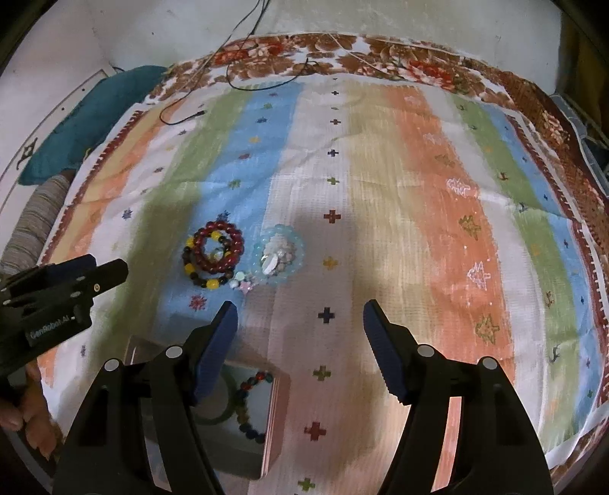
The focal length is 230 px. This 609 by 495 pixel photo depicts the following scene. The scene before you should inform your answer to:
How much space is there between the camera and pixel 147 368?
0.215 ft

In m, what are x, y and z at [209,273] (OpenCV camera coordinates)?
(-0.109, 0.028, 0.255)

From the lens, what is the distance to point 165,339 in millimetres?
217

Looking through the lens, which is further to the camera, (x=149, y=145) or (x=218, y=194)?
(x=149, y=145)

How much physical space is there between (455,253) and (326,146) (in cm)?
24.1

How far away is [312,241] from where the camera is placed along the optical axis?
10.24 inches

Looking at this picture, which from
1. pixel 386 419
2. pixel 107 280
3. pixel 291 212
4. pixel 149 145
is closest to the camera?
pixel 107 280

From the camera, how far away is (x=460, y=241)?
0.24 metres

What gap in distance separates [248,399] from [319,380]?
70 mm

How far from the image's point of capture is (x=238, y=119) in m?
0.41

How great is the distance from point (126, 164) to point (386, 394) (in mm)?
624

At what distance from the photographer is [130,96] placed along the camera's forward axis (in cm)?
53.1

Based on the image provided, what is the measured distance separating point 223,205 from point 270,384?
0.23 m

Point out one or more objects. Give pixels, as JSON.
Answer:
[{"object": "multicoloured bead bracelet", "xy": [247, 399]}]

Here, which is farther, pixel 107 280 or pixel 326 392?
pixel 326 392

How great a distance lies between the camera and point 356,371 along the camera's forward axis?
190 millimetres

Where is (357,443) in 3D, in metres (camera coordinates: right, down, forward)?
(0.048, 0.174, 0.151)

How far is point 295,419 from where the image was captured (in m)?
0.17
